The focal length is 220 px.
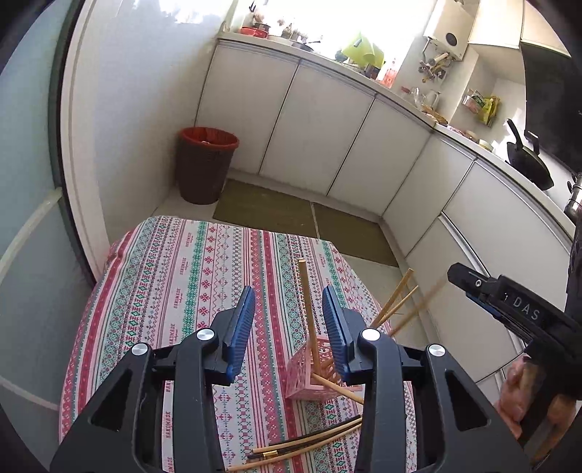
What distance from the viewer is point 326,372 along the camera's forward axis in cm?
27.3

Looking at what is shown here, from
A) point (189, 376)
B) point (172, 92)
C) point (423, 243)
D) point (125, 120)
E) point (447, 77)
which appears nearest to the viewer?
point (189, 376)

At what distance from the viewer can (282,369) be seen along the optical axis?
0.318 metres

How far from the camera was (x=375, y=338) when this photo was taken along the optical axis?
74mm

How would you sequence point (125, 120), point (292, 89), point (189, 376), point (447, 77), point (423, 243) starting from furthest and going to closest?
1. point (447, 77)
2. point (423, 243)
3. point (292, 89)
4. point (125, 120)
5. point (189, 376)

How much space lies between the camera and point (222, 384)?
0.215ft

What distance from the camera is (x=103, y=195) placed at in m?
0.399

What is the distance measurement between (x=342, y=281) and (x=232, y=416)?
385 mm

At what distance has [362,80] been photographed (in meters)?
0.832

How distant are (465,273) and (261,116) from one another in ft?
3.482

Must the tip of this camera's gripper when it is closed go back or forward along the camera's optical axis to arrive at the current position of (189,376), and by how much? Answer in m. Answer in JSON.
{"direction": "back", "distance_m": 0.075}

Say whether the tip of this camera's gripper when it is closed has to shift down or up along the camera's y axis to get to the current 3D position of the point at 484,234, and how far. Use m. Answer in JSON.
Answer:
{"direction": "up", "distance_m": 0.049}

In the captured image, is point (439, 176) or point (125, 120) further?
point (439, 176)

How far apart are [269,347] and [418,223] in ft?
3.307

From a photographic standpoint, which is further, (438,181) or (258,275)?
(438,181)

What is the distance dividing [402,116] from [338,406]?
1.232m

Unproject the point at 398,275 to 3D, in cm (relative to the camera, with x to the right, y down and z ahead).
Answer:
(57.6, 20.2, 109.1)

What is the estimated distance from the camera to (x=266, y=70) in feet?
2.657

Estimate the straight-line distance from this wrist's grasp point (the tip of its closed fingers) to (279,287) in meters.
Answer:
0.319

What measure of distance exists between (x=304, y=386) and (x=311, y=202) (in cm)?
117.4

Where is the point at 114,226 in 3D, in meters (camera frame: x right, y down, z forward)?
(-0.506, -0.034, 0.498)

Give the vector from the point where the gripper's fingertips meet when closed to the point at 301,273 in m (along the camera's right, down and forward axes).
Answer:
(0.012, 0.003, 0.107)

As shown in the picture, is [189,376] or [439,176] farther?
[439,176]

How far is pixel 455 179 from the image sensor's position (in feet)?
2.663

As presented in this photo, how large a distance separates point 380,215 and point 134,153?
134.5 cm

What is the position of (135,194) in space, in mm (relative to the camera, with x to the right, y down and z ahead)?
(-504, -142, 594)

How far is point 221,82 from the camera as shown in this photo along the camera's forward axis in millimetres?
831
